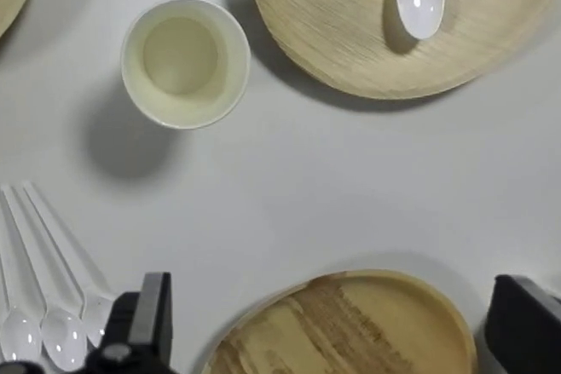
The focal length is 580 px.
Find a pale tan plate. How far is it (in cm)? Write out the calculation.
Location: (351, 352)
Edge pixels: (211, 355), (474, 346)
Span in the image = √((474 - 211)² + (355 - 346)²) = 263 px
Physical span ≈ 23.4 cm
Depth = focal length × physical span / span in the image = 580 × 23.4 / 263 = 51.6 cm
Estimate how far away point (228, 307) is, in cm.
50.6
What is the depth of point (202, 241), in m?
0.484
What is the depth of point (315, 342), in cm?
52.0
